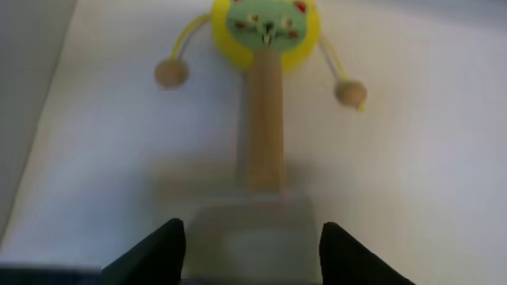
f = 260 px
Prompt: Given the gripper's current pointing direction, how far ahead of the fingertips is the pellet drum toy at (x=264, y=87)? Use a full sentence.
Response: Projected onto the approach axis, the distance from the fingertips to the pellet drum toy at (x=264, y=87) comes to 3.9cm.

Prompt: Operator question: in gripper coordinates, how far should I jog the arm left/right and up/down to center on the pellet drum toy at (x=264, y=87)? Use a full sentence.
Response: Aligning the claw with the pellet drum toy at (x=264, y=87) in the tool frame takes 0.4cm to the right and 4.2cm up.

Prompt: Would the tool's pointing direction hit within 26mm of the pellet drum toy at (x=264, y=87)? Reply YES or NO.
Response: NO

